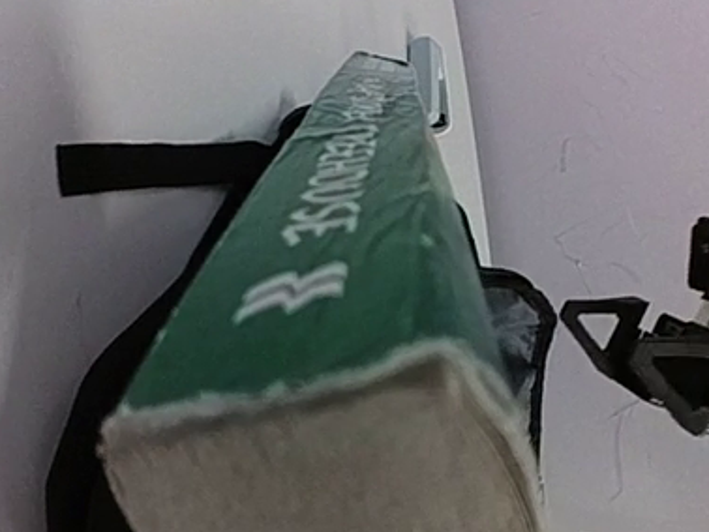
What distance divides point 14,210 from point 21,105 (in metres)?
0.050

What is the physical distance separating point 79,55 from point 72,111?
1.26 inches

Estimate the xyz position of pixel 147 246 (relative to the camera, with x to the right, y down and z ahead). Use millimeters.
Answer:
(-110, -10, 328)

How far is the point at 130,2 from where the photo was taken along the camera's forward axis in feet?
1.084

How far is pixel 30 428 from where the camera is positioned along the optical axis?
9.94 inches

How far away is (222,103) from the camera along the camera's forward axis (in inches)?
15.54

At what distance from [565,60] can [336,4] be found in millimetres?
390

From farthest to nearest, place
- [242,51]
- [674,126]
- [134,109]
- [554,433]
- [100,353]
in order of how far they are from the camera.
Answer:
[554,433]
[674,126]
[242,51]
[134,109]
[100,353]

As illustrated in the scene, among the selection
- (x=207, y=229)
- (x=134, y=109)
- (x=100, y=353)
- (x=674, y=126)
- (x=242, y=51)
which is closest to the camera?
(x=100, y=353)

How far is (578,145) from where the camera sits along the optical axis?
0.787 metres

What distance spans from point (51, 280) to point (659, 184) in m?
0.707

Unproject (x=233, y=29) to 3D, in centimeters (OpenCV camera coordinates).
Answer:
(-8.3, -16.1, 40.9)

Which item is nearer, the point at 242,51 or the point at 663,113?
the point at 242,51

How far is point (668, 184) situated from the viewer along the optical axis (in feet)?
2.399

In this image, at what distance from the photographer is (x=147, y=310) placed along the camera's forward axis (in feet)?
1.014

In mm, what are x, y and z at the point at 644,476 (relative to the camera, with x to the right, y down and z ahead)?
(382, 281, 756)

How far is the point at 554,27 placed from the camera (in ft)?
2.603

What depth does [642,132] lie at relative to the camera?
0.744m

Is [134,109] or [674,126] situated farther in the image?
[674,126]

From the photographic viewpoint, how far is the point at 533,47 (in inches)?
31.85

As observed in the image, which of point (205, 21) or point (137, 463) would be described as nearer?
point (137, 463)

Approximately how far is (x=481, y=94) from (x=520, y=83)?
0.189ft

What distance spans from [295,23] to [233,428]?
18.82 inches
